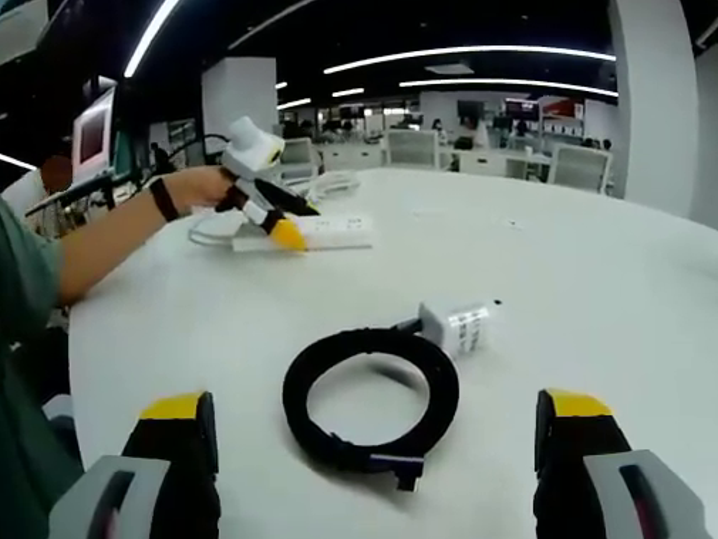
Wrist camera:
Depth to the spot at pixel <494, 467>, please. Roughly is fine.
=> 0.12 m
Depth to the spot at pixel <521, 27>, please. Roughly is fine.
=> 2.75 m
Depth to the spot at pixel <212, 241>, please. Roughly is fine.
=> 0.49 m
Depth to the spot at pixel <418, 441>, please. Roughly is fine.
=> 0.12 m
Depth to the spot at pixel <265, 381>, please. Roughly is fine.
=> 0.19 m
Depth to the spot at pixel <604, 296>, please. Roughly is fine.
=> 0.25 m
Tell me how far it is between the spot at pixel <494, 467> and the spot at pixel <212, 103>. Roughly is fine.
=> 5.22 m
Give the depth of the spot at pixel <212, 103> relative to the camera. Roughly is fine.
=> 3.84 m
